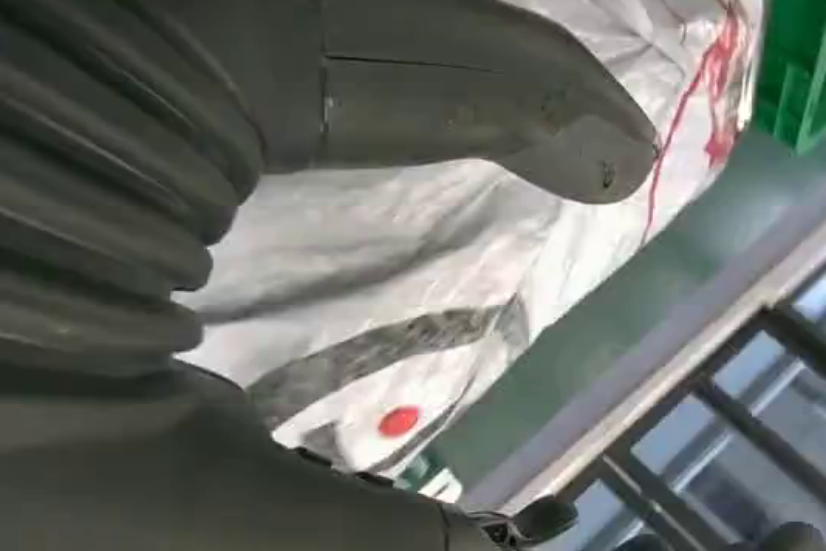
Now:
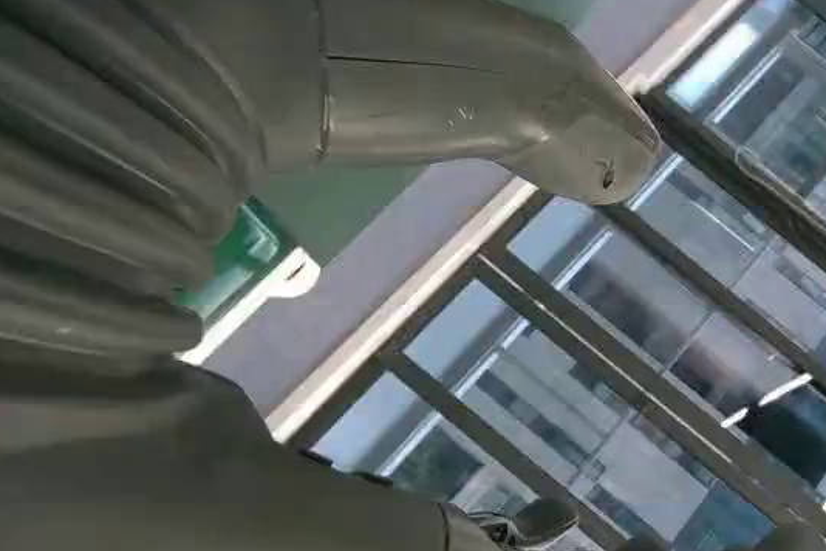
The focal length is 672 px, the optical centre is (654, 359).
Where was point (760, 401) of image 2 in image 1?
out of view
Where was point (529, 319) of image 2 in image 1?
[645, 520]
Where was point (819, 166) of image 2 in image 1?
out of view
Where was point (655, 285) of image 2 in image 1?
[775, 490]
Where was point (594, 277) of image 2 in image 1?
[712, 480]
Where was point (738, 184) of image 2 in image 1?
out of view
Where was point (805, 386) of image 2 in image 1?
out of view
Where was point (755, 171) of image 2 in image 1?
out of view
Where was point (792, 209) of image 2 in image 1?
out of view
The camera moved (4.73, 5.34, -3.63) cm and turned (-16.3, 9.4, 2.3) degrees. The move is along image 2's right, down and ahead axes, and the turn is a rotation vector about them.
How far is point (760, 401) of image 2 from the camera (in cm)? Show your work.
In image 1: out of view, so can't triangulate
Depth ~ 353.1 cm
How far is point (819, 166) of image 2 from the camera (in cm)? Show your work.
In image 1: out of view, so can't triangulate
Depth ~ 377.8 cm
